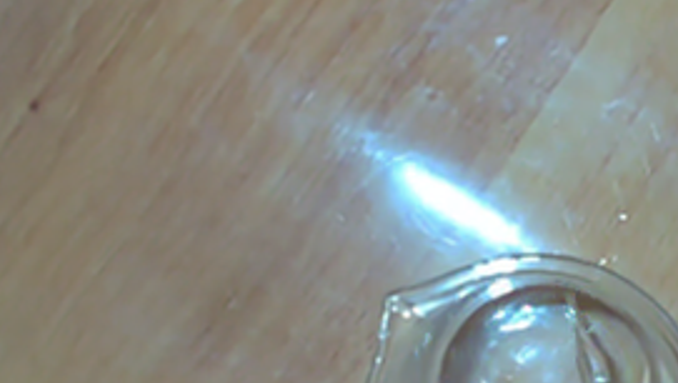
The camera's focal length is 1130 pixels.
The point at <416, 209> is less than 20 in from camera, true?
yes

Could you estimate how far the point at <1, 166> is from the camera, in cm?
about 34.5 cm

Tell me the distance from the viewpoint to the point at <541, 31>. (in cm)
about 31.7 cm

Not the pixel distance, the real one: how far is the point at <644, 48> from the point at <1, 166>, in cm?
about 18.7 cm

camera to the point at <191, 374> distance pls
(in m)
about 0.328 m

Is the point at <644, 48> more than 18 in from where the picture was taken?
no

